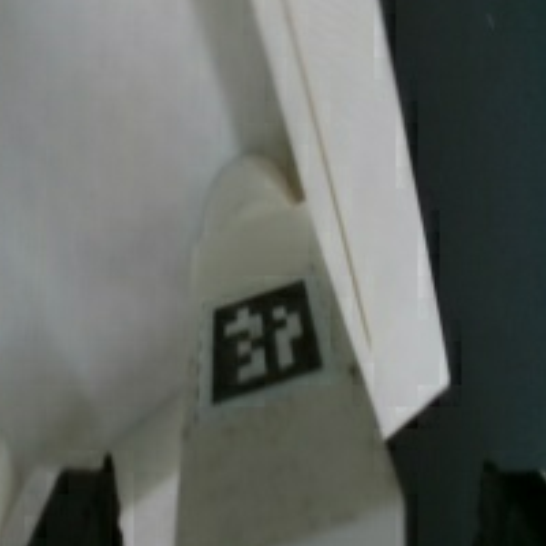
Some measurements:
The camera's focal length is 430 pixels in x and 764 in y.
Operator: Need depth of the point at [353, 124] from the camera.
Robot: Seen from the camera, the point at [353, 124] lies at a depth of 12 cm.
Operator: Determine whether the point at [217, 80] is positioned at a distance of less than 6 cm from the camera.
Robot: no
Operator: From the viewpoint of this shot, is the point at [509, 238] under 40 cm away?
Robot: yes
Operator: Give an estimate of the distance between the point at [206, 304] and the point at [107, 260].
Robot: Going straight from the point at [206, 304] to the point at [107, 260] covers 7 cm.
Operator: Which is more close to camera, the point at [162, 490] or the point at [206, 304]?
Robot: Between the point at [162, 490] and the point at [206, 304], the one closer to the camera is the point at [206, 304].
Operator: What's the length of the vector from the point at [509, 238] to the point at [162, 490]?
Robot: The point at [162, 490] lies at a distance from the point at [509, 238] of about 14 cm.
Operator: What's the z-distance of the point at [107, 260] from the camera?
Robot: From the viewpoint of this photo, the point at [107, 260] is 14 cm away.
